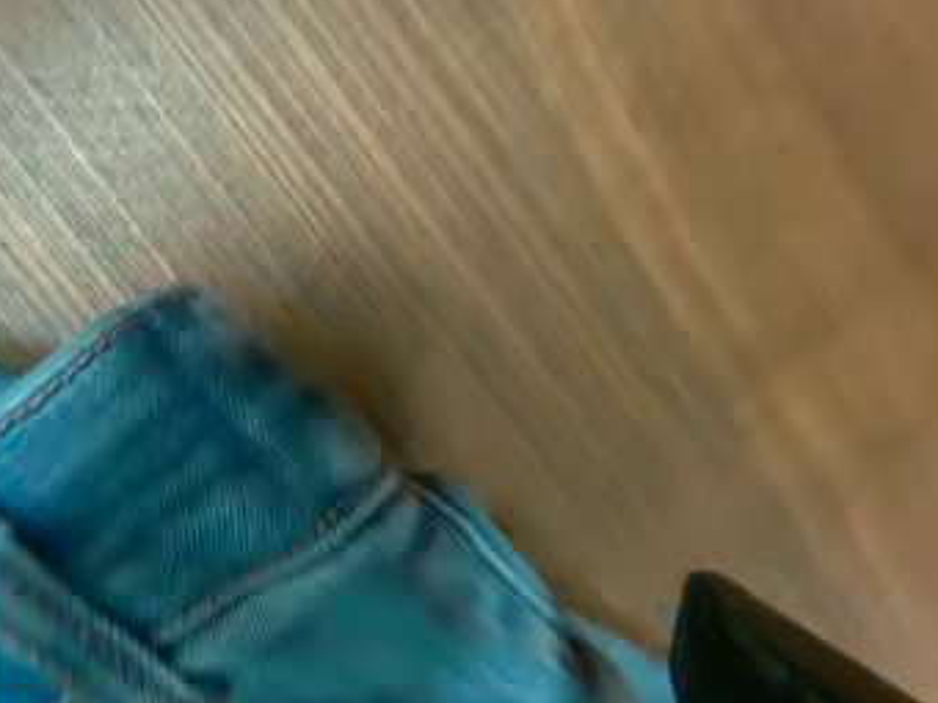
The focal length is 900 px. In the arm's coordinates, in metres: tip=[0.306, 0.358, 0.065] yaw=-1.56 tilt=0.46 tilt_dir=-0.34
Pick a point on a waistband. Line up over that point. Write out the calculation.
Waistband: at (144, 547)
Where the gripper would land: (271, 480)
Offset right in the image ≈ -0.022 m
Offset up in the image ≈ -0.012 m
Image right, in the arm's axes = (cos(yaw), sin(yaw)) = (cos(-1.56), sin(-1.56)) = (0.011, -1.000)
Image up, in the arm's axes = (-sin(yaw), cos(yaw)) = (1.000, 0.011)
Move = offset right * image right + offset up * image up = -0.022 * (0.011, -1.000) + (-0.012) * (1.000, 0.011) = (-0.012, 0.022) m
Goal = tip + move = (0.306, 0.358) + (-0.012, 0.022) = (0.294, 0.380) m
Distance to move = sqrt((-0.012)^2 + 0.022^2) = 0.025 m
Lined up to begin with (within 0.02 m)? 0.025 >= 0.02, so no
